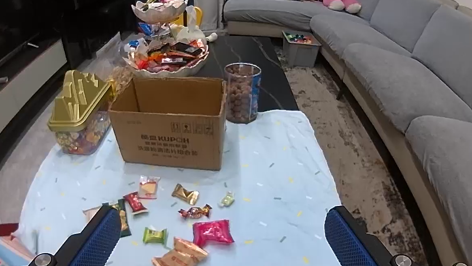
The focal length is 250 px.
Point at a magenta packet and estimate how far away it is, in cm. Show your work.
Location: (212, 232)
Edges: (193, 236), (230, 231)
Apparent size = sqrt((230 - 193)**2 + (236 - 231)**2) = 37 px
Real size ~ 6.6 cm
Depth = focal length * real size / apparent size = 250 * 6.6 / 37 = 44.6 cm
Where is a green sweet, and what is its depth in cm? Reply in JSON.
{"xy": [155, 236], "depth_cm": 41.5}
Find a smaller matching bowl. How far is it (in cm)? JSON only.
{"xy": [160, 10], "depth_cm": 71.5}
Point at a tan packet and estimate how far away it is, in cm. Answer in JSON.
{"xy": [180, 260], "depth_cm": 36.2}
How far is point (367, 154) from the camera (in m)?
1.156
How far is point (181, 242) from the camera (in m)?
0.395
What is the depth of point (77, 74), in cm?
55.6
